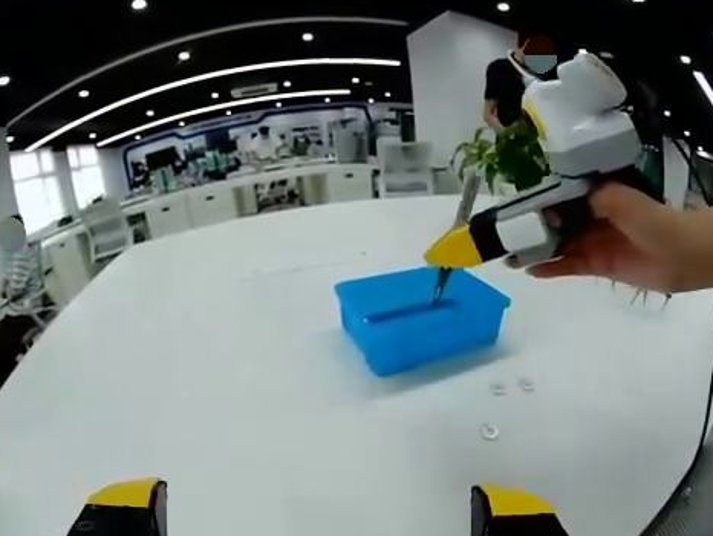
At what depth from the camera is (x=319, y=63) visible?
4.180 meters

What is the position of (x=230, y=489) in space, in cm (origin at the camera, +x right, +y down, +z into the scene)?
(-8.9, 15.7, 17.9)

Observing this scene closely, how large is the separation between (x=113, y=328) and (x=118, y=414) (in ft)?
0.753

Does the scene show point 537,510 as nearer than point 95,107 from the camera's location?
Yes

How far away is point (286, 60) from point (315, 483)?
496.8cm

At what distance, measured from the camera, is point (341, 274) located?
53.0 cm

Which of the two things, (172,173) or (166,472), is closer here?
(166,472)

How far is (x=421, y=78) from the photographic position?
324.6 centimetres

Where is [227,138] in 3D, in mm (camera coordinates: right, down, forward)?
(-2081, -2282, 4867)

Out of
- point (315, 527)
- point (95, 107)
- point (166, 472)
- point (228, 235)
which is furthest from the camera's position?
point (95, 107)

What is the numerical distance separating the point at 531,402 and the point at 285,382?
0.785ft

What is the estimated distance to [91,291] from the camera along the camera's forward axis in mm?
578

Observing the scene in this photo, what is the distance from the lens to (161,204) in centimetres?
230.2

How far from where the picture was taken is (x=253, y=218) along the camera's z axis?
101.8 cm

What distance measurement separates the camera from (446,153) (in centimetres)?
320.9

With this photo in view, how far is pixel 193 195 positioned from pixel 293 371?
2524mm

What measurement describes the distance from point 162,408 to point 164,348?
0.118m

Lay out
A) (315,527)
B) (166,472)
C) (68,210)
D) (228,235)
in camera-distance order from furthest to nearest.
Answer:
(68,210) → (228,235) → (166,472) → (315,527)

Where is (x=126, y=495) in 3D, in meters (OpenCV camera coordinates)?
(-0.071, 0.068, 0.062)

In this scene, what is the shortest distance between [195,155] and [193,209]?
3.136 meters

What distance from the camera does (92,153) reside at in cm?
433.8

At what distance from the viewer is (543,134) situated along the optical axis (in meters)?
0.170

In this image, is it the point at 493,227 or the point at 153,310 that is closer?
the point at 493,227
